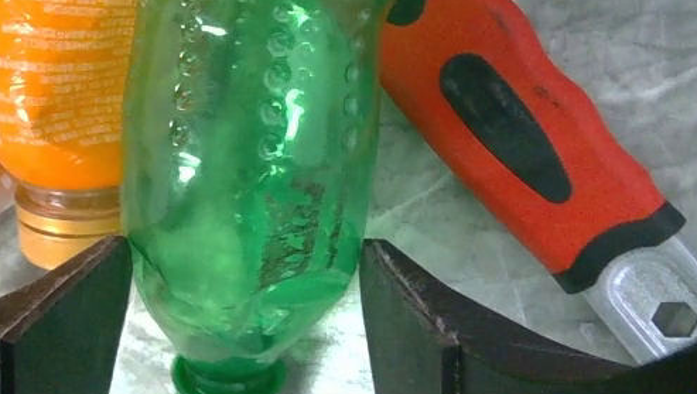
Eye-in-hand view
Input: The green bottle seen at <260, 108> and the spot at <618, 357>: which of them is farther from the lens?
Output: The spot at <618, 357>.
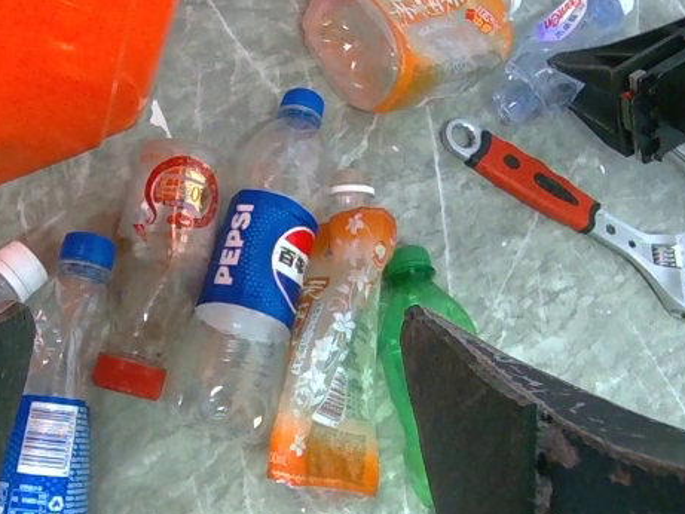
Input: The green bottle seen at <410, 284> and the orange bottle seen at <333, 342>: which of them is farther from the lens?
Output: The green bottle.
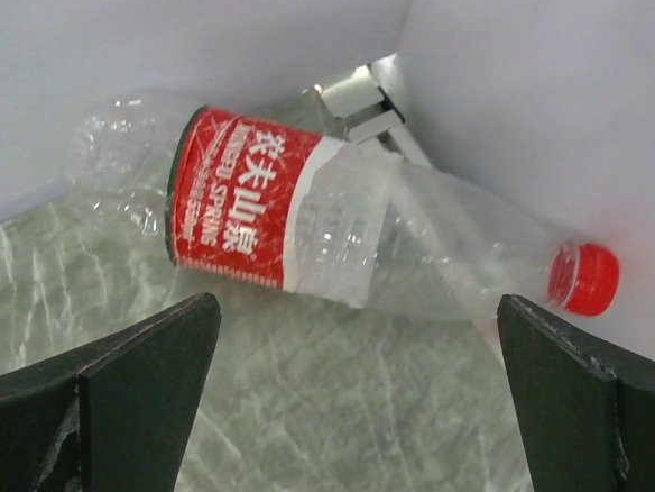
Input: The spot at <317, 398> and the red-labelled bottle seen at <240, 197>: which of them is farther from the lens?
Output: The spot at <317, 398>.
